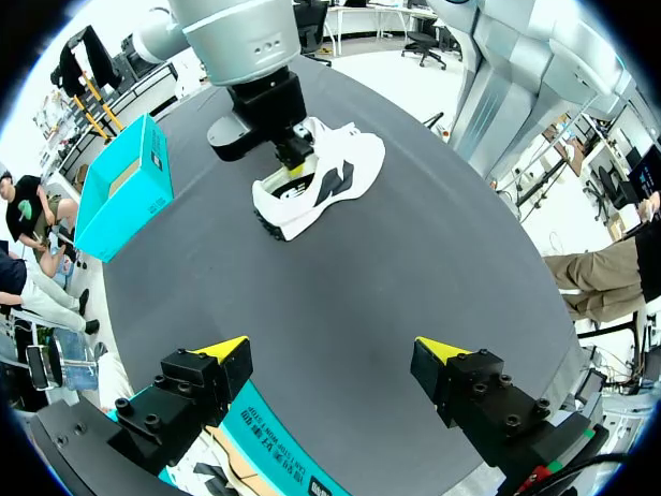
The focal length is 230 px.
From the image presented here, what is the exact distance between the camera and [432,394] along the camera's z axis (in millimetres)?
80

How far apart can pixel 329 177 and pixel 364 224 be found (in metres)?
0.109

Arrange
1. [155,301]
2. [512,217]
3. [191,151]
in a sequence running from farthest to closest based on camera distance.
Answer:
[191,151], [512,217], [155,301]

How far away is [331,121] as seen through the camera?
521 millimetres

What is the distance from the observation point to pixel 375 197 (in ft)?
1.414

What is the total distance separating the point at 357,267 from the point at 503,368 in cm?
37.1

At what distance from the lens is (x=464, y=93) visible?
1.966ft

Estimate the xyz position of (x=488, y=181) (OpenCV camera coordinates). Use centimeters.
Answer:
(69.4, -29.7, 79.0)

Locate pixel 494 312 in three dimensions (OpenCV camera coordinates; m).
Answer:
(0.313, 0.121, 0.338)

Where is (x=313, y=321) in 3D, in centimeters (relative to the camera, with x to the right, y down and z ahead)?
(-2.7, 11.8, 35.1)

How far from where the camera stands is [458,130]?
2.318ft

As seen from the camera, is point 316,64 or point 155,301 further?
point 316,64

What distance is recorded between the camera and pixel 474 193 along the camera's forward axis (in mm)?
432

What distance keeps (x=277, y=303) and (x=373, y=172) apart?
30.4cm

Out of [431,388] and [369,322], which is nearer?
[431,388]

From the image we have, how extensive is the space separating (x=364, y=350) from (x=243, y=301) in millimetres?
220

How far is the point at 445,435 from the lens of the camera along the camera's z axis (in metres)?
0.260

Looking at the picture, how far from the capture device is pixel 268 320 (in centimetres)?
35.3

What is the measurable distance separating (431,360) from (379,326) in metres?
0.269

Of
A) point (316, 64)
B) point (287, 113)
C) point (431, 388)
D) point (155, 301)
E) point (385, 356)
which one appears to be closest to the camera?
point (431, 388)

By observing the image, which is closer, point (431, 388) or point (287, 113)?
point (431, 388)

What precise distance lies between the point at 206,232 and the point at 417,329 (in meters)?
0.442

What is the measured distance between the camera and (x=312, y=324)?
349 mm
